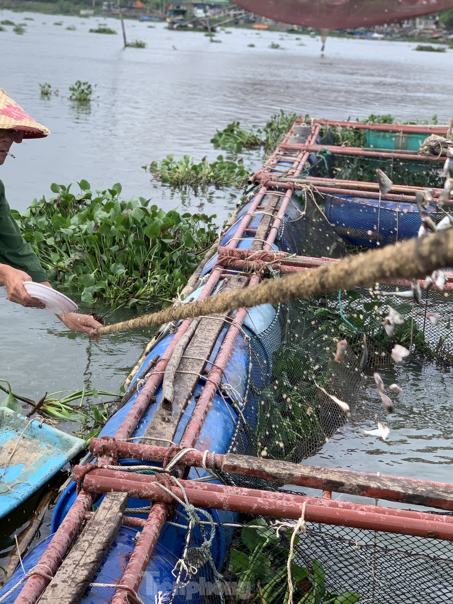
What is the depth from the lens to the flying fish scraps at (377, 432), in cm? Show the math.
Edge pixels: (362, 430), (387, 439)
Actual size across the view ≈ 8.6 cm
Apparent size = √((387 - 362)² + (439 - 430)²) = 27 px
Focal length ≈ 740 px
Distance from the camera = focal length · actual size / apparent size = 740 · 8.6 / 27 = 235.7 cm
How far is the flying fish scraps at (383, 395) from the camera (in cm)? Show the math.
Edge pixels: (374, 373), (392, 412)
Actual size across the view ≈ 15.2 cm
Apparent size = √((392 - 374)² + (412 - 373)²) = 43 px
Distance from the camera = focal length · actual size / apparent size = 740 · 15.2 / 43 = 261.6 cm
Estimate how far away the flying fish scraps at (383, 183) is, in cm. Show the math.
Edge pixels: (379, 168), (384, 194)
Actual size across the view ≈ 10.1 cm
Apparent size = √((384 - 379)² + (194 - 168)²) = 26 px
Distance from the camera = focal length · actual size / apparent size = 740 · 10.1 / 26 = 287.5 cm
